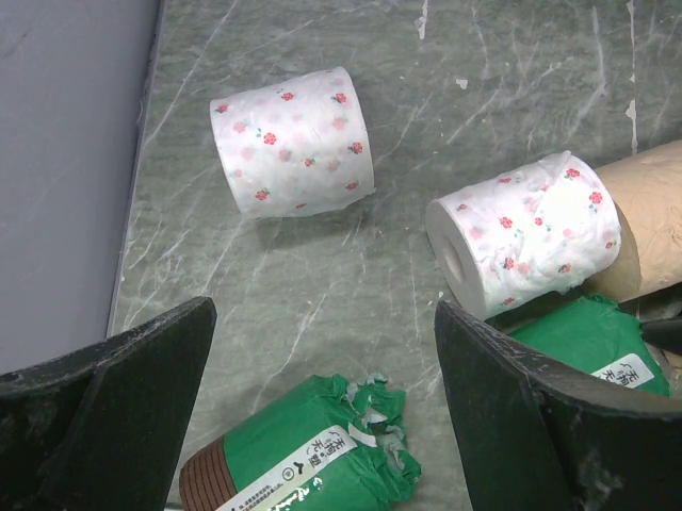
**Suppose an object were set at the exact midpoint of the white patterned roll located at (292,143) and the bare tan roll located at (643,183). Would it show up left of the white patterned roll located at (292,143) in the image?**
No.

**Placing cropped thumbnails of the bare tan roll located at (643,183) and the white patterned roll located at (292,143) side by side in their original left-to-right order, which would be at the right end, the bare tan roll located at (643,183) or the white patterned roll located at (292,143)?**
The bare tan roll.

